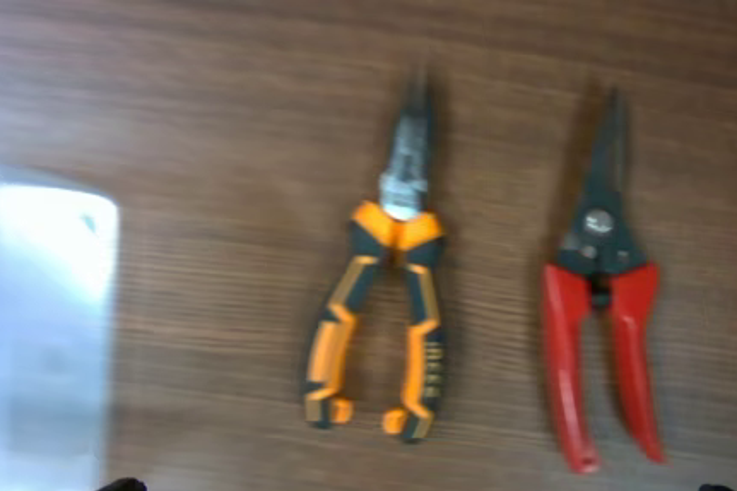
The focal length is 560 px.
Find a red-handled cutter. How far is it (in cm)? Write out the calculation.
Pixel: (601, 276)
Endpoints: (545, 284), (656, 280)
Size in pixels = √((656 - 545)² + (284 - 280)²) = 111 px
Physical size ≈ 5.0 cm
Distance from the camera = focal length · physical size / size in pixels = 560 · 5.0 / 111 = 25.2 cm
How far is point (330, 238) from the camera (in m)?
0.255
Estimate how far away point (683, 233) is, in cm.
25.9
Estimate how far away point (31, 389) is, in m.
0.259
